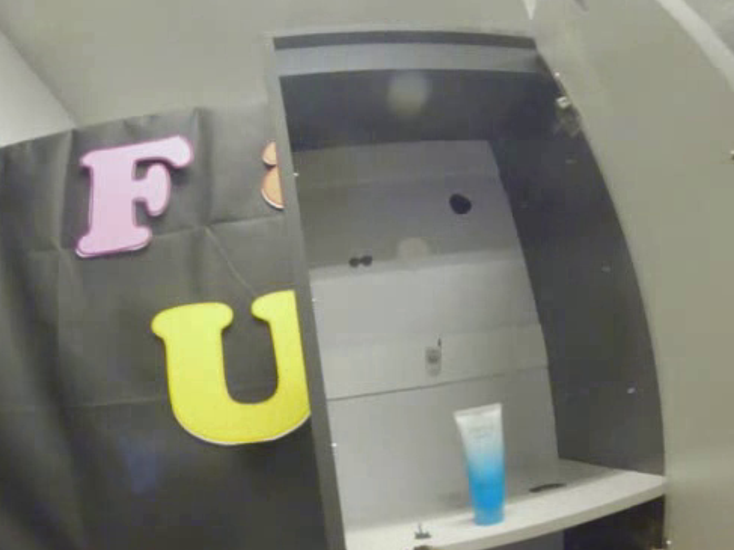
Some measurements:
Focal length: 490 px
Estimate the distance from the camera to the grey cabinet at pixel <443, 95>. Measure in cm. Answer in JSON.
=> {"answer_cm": 67.4}
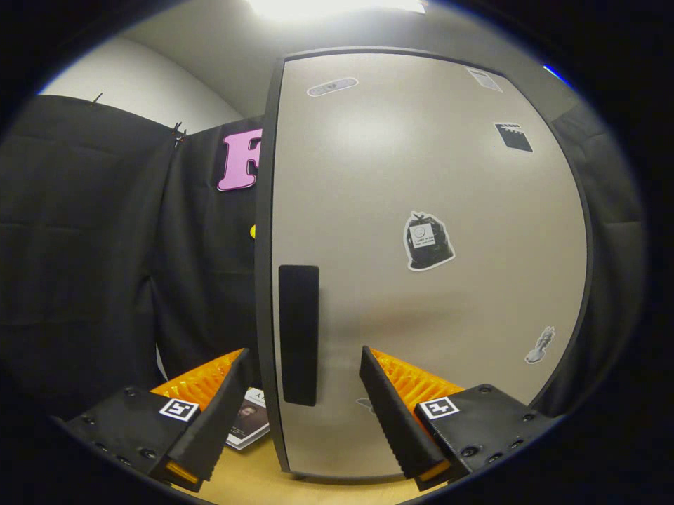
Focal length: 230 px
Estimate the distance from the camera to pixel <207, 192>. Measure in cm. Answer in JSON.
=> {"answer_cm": 55.2}
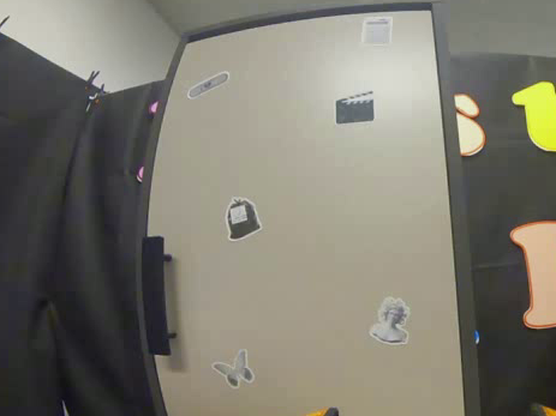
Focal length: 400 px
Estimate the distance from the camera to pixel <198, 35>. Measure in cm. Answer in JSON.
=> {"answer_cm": 68.0}
